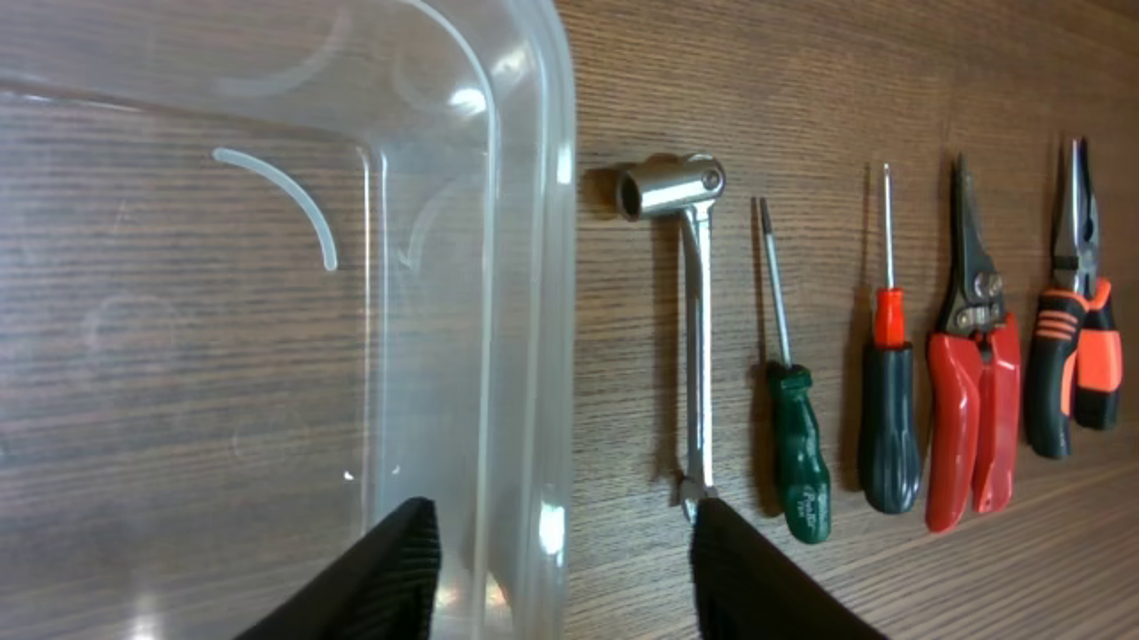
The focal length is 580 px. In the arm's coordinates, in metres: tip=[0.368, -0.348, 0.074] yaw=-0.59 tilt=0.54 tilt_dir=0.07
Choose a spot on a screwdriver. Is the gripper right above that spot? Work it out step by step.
Screwdriver: at (801, 468)
Spot straight below the gripper: (446, 399)
Gap right in the picture ≈ 0.128 m
Gap up in the picture ≈ -0.036 m
Picture right, in the arm's axes = (cos(yaw), sin(yaw)) = (cos(-0.59), sin(-0.59)) = (0.831, -0.556)
Picture up, in the arm's axes = (-sin(yaw), cos(yaw)) = (0.556, 0.831)
Move = gap right × picture right + gap up × picture up = 0.128 × (0.831, -0.556) + (-0.036) × (0.556, 0.831) = (0.086, -0.101) m
Goal = tip + move = (0.368, -0.348) + (0.086, -0.101) = (0.454, -0.449) m
Distance to move = √(0.086² + (-0.101)²) = 0.133 m
Lined up (within 0.02 m)? 0.133 ≥ 0.02, so no
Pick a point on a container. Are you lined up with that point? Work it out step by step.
Container: at (274, 374)
Spot straight below the gripper: (446, 399)
Gap right in the picture ≈ -0.045 m
Gap up in the picture ≈ 0.012 m
Picture right, in the arm's axes = (cos(yaw), sin(yaw)) = (cos(-0.59), sin(-0.59)) = (0.831, -0.556)
Picture up, in the arm's axes = (-sin(yaw), cos(yaw)) = (0.556, 0.831)
Move = gap right × picture right + gap up × picture up = -0.045 × (0.831, -0.556) + 0.012 × (0.556, 0.831) = (-0.031, 0.035) m
Goal = tip + move = (0.368, -0.348) + (-0.031, 0.035) = (0.337, -0.313) m
Distance to move = √((-0.031)² + 0.035²) = 0.047 m
Lined up (within 0.02 m)? 0.047 ≥ 0.02, so no
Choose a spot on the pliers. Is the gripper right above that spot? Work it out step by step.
Pliers: at (1077, 347)
Spot straight below the gripper: (446, 399)
Gap right in the picture ≈ 0.340 m
Gap up in the picture ≈ -0.007 m, after correcting for the viewing angle (in raw pixels, the point is above the landing spot)
Picture right, in the arm's axes = (cos(yaw), sin(yaw)) = (cos(-0.59), sin(-0.59)) = (0.831, -0.556)
Picture up, in the arm's axes = (-sin(yaw), cos(yaw)) = (0.556, 0.831)
Move = gap right × picture right + gap up × picture up = 0.340 × (0.831, -0.556) + (-0.007) × (0.556, 0.831) = (0.279, -0.195) m
Goal = tip + move = (0.368, -0.348) + (0.279, -0.195) = (0.647, -0.543) m
Distance to move = √(0.279² + (-0.195)²) = 0.340 m
Lined up (within 0.02 m)? 0.340 ≥ 0.02, so no
